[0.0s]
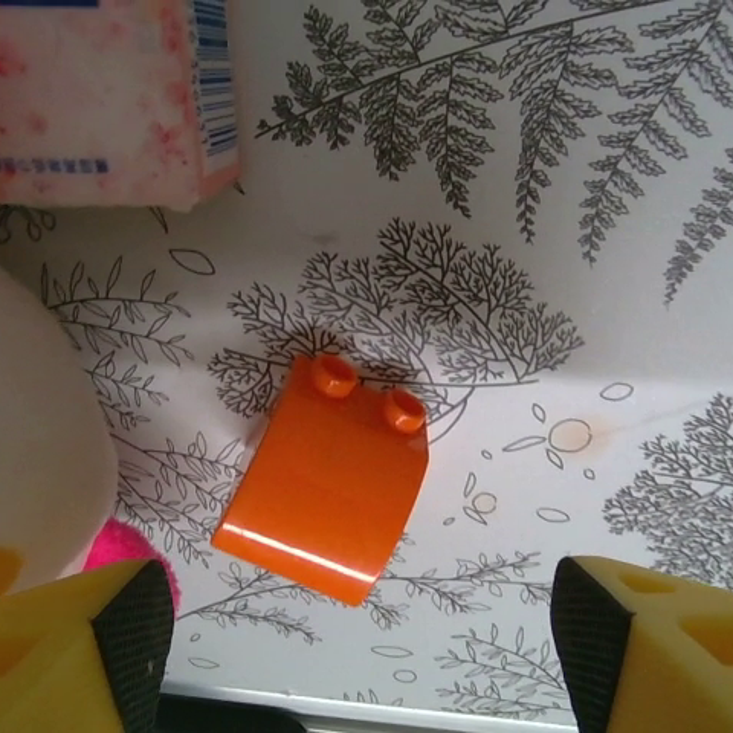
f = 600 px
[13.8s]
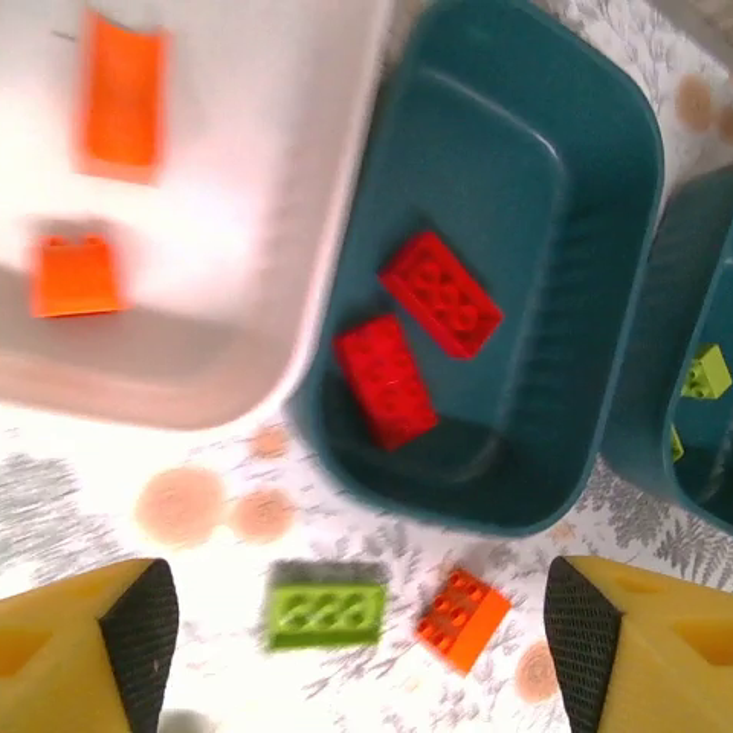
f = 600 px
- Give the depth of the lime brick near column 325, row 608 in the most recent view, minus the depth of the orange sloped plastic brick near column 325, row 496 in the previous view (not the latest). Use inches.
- 7.7 inches
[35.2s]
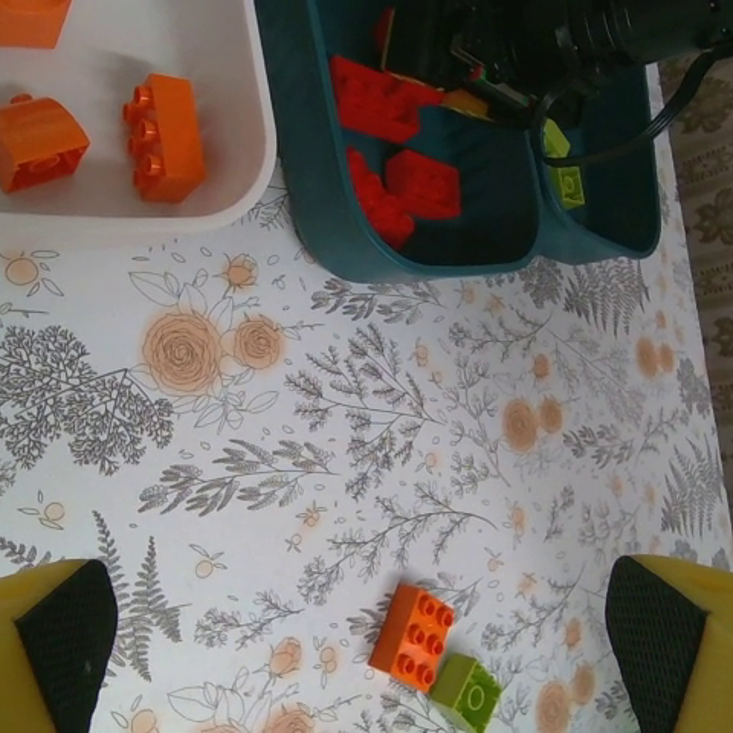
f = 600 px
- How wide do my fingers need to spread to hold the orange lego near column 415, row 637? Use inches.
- 1.5 inches
